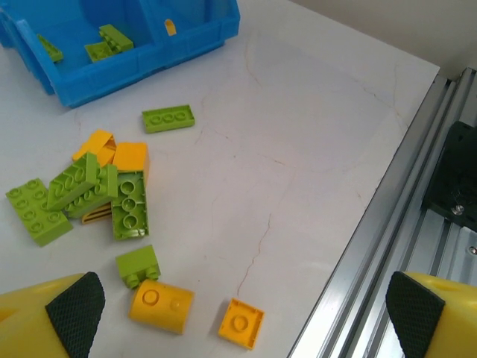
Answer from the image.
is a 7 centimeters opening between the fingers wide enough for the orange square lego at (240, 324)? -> yes
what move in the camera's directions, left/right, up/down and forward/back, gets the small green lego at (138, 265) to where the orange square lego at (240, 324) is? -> right: 8.6 centimeters, down: 5.1 centimeters, forward: 0.3 centimeters
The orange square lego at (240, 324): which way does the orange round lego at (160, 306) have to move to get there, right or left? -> right
